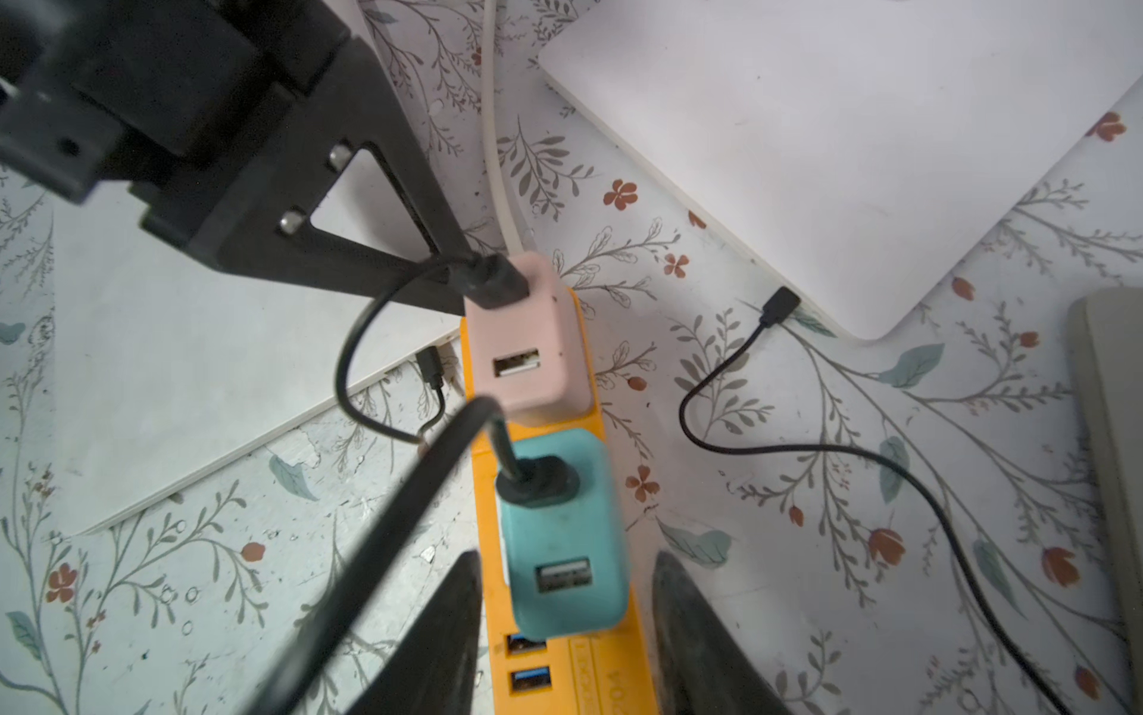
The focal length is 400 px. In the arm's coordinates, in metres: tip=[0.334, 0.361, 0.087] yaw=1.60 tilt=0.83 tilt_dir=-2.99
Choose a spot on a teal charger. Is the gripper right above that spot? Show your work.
Teal charger: at (557, 538)
Where the gripper would land: (568, 579)
Offset right in the image ≈ -0.002 m
Offset up in the image ≈ 0.008 m
Image right, in the arm's axes = (cos(yaw), sin(yaw)) = (cos(1.60), sin(1.60)) = (-0.029, 1.000)
Image up, in the arm's axes = (-sin(yaw), cos(yaw)) = (-1.000, -0.029)
Move = offset right * image right + offset up * image up = -0.002 * (-0.029, 1.000) + 0.008 * (-1.000, -0.029) = (-0.008, -0.002) m
Goal = tip + move = (0.334, 0.361) + (-0.008, -0.002) = (0.326, 0.359) m
Distance to move = sqrt((-0.008)^2 + (-0.002)^2) = 0.008 m
Lined up (within 0.02 m)? 0.008 < 0.02, so yes
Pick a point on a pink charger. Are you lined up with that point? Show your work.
Pink charger: at (525, 346)
Where the gripper would land: (568, 579)
Offset right in the image ≈ -0.010 m
Offset up in the image ≈ 0.050 m
Image right, in the arm's axes = (cos(yaw), sin(yaw)) = (cos(1.60), sin(1.60)) = (-0.029, 1.000)
Image up, in the arm's axes = (-sin(yaw), cos(yaw)) = (-1.000, -0.029)
Move = offset right * image right + offset up * image up = -0.010 * (-0.029, 1.000) + 0.050 * (-1.000, -0.029) = (-0.050, -0.011) m
Goal = tip + move = (0.334, 0.361) + (-0.050, -0.011) = (0.284, 0.350) m
Distance to move = sqrt((-0.050)^2 + (-0.011)^2) = 0.051 m
Lined up (within 0.02 m)? 0.051 >= 0.02, so no
